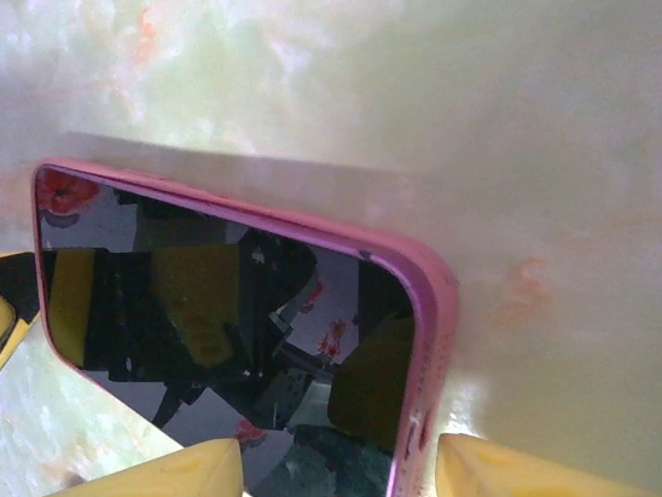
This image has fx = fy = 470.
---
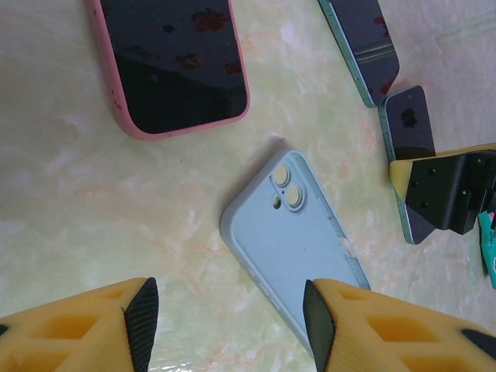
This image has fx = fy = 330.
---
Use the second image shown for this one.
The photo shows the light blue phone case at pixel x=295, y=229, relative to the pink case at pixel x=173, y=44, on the right.
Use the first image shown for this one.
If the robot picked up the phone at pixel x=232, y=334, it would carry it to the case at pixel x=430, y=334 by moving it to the right in the frame.
